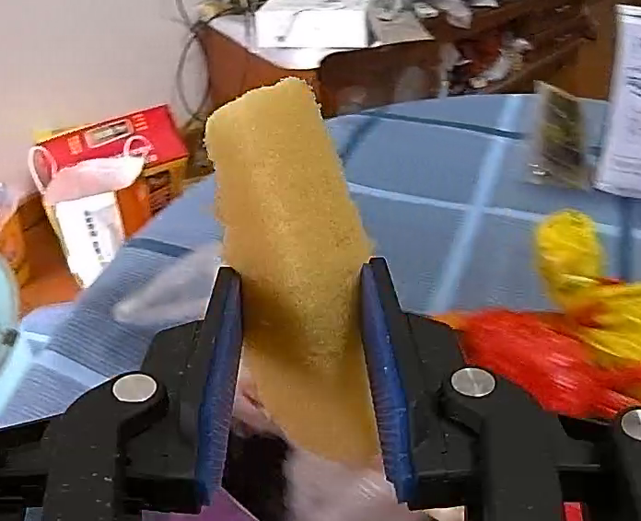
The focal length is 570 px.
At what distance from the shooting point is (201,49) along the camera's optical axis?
4.857 feet

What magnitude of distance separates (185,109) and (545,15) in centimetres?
128.9

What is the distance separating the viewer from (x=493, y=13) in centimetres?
150.2

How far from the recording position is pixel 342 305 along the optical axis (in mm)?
117

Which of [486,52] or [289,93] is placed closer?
[289,93]

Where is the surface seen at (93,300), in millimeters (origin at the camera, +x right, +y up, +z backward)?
(-128, -27, -307)

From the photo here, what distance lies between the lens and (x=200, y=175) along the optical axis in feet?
4.985

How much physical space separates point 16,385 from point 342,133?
11.91 inches

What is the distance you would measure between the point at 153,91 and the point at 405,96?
688mm

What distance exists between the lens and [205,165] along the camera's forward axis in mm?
1530

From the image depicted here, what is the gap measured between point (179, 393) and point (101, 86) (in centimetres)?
146.7

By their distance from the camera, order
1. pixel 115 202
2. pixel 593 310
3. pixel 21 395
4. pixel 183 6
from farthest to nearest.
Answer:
pixel 183 6, pixel 115 202, pixel 21 395, pixel 593 310

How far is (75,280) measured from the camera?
47.20 inches

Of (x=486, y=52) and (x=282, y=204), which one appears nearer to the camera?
(x=282, y=204)

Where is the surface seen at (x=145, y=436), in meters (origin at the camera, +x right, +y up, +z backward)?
(-0.024, -0.026, -0.075)

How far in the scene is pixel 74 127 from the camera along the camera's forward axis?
1278mm

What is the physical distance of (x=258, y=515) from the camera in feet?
0.584

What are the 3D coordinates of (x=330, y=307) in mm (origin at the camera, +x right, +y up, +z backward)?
(2, -10, -116)

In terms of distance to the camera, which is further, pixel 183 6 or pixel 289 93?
pixel 183 6

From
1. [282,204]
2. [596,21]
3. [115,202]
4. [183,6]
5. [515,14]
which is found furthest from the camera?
[596,21]

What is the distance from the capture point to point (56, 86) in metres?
1.278

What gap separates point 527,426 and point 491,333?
0.149m

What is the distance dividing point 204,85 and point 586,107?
1293 millimetres
